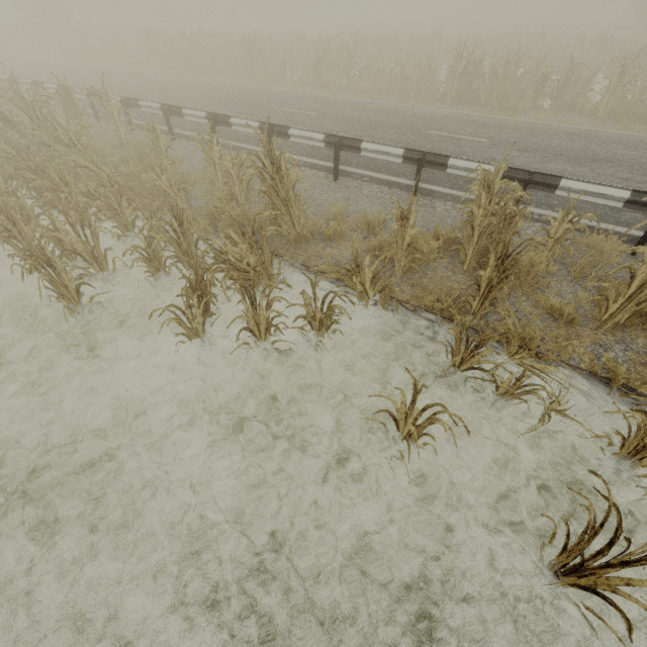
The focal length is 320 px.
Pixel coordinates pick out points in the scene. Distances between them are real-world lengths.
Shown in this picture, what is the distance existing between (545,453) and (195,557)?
4.16m

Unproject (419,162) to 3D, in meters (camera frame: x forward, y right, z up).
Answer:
(6.58, 1.94, 3.28)

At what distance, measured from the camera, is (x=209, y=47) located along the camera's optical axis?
21.8 meters

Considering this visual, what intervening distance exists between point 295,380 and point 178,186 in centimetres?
537

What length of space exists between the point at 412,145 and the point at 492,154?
6.88ft

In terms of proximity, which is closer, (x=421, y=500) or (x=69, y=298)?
(x=421, y=500)

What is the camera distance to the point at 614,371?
157 inches

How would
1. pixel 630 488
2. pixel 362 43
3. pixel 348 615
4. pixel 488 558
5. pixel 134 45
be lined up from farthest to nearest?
pixel 134 45, pixel 362 43, pixel 630 488, pixel 488 558, pixel 348 615

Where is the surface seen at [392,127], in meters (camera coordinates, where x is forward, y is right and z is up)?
(10.23, 2.19, 6.19)

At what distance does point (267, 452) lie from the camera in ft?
13.1

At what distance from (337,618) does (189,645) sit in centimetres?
130

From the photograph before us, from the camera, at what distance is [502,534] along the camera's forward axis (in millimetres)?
3387

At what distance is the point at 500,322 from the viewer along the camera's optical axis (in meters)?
4.62

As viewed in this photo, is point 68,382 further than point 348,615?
Yes

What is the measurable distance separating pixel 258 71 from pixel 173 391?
21.1 m

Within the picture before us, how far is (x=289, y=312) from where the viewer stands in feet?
18.7

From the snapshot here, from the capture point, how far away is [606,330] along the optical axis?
4.38 meters

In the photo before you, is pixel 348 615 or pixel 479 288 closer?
pixel 348 615

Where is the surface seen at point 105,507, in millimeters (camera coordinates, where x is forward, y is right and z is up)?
(3578, -2410, -2041)

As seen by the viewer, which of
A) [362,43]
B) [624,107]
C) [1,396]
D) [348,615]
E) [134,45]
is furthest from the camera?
[134,45]

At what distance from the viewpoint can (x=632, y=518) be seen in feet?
11.4

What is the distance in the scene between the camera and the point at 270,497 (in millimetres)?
3643
